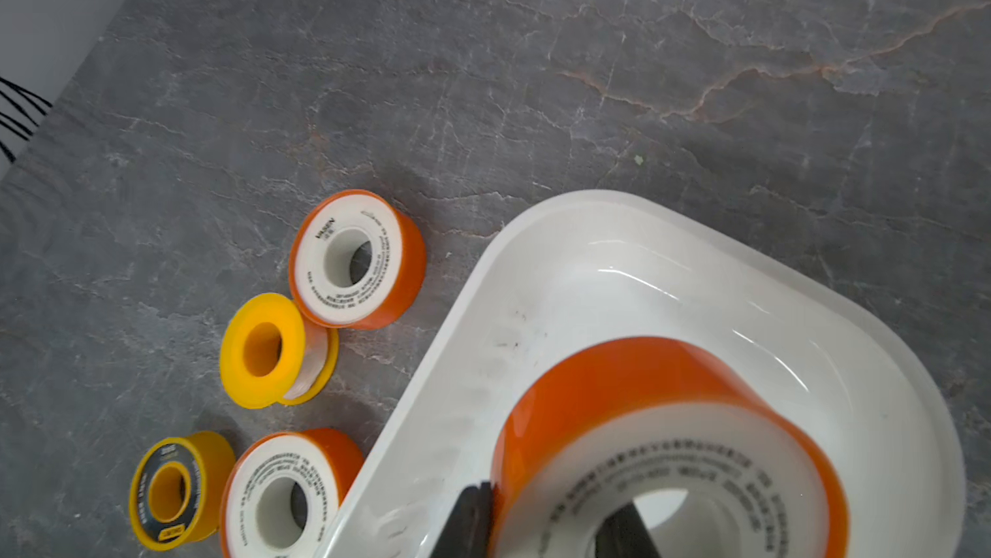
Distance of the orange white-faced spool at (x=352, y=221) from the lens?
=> 24.2 cm
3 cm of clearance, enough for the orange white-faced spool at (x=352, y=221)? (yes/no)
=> No
